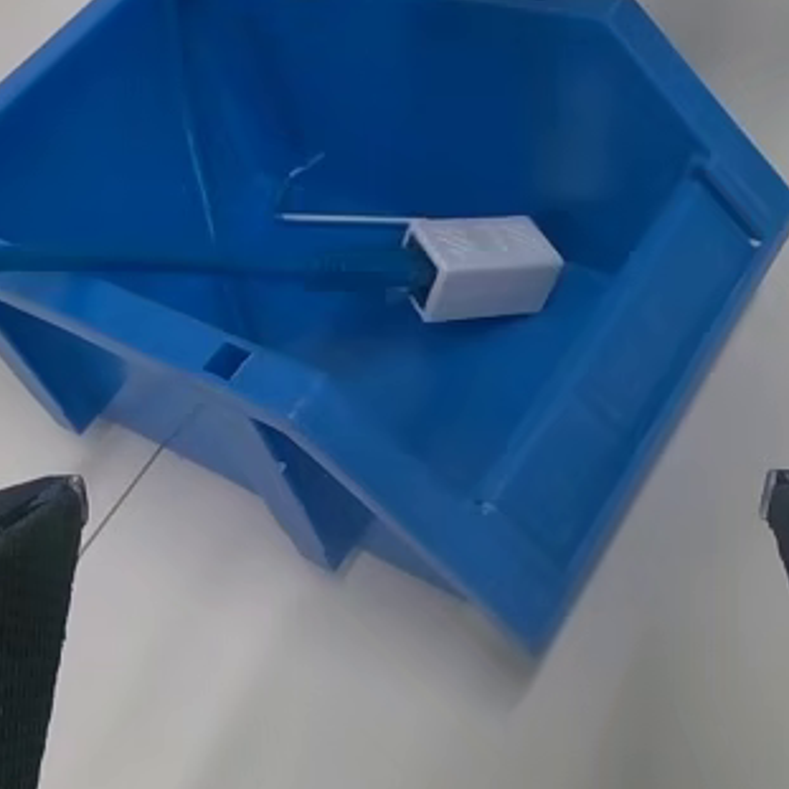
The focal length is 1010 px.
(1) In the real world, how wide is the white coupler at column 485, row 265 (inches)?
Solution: About 1.3 in.
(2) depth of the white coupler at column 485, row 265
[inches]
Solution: Looks like 9.8 in.
